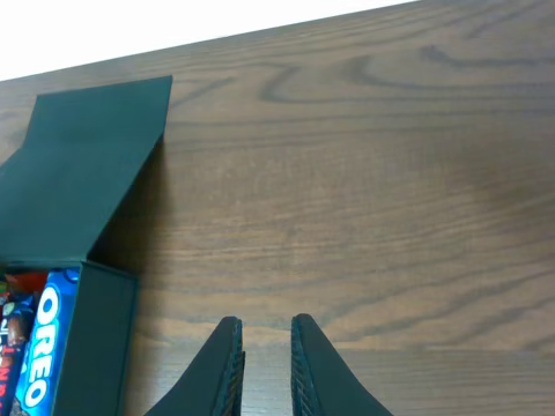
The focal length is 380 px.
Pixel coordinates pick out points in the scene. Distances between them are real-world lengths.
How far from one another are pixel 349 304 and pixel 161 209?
0.21 metres

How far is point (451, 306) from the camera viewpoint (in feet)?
0.98

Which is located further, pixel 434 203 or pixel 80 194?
pixel 80 194

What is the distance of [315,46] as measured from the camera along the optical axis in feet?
1.36

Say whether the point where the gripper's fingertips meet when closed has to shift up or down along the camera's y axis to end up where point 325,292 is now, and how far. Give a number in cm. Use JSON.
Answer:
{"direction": "down", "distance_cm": 3.8}

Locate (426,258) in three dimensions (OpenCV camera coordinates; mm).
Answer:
(122, 41, 314)

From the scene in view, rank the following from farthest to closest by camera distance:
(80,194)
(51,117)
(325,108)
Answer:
(51,117) → (325,108) → (80,194)

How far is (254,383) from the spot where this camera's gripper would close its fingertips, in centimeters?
24.1

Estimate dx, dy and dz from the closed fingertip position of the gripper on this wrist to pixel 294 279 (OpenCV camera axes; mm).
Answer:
(19, 28, 237)

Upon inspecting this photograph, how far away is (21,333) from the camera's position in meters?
0.30

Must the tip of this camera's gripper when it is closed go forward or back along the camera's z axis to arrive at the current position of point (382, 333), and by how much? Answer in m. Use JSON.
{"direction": "forward", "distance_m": 0.207}

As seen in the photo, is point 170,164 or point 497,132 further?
point 170,164

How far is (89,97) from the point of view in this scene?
0.46m

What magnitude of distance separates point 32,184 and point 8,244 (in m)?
0.09

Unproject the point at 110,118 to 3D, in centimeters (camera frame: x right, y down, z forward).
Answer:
(-20.1, -10.8, 44.2)

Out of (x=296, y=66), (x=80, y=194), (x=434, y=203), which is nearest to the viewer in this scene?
(x=434, y=203)

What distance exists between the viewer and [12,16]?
44.2 cm

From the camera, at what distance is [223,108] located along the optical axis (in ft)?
1.35

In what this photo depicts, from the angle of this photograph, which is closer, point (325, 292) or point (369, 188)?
point (325, 292)

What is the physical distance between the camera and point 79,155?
1.335ft

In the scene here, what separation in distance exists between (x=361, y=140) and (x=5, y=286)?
1.182ft

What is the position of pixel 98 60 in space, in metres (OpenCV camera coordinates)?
(-0.239, -0.197, 0.487)

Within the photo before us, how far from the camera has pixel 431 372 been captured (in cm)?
28.5

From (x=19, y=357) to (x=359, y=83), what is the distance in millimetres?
394

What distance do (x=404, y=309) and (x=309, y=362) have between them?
0.26 m

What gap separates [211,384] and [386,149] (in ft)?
1.06

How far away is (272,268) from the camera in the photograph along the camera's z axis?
339 mm
